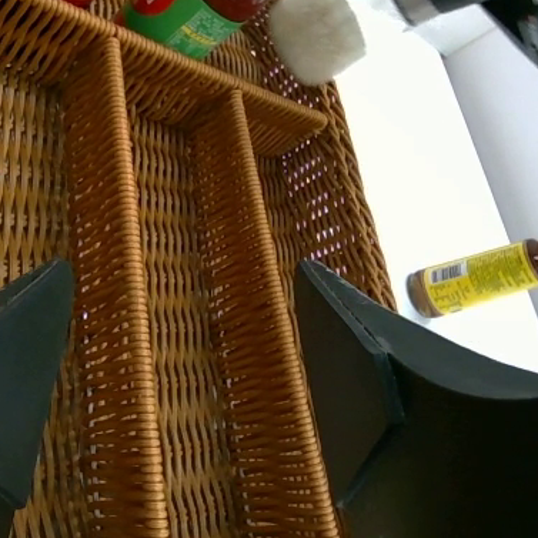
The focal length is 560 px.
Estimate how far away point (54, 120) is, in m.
0.29
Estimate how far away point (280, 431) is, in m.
0.26
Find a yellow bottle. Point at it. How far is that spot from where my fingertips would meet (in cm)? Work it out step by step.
Where the fingertips would meet: at (180, 274), depth ≈ 14.9 cm
Yellow bottle: at (494, 270), depth ≈ 43.8 cm
Ahead = object depth - fingertip depth = 43.8 - 14.9 = 28.9 cm
Right of the fingertips ≈ 24.0 cm
Down from the fingertips ≈ 3.0 cm
Total distance = √(ahead² + right² + down²) = √(28.9² + 24.0² + 3.0²) = 37.7 cm
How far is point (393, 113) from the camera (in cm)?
61.8
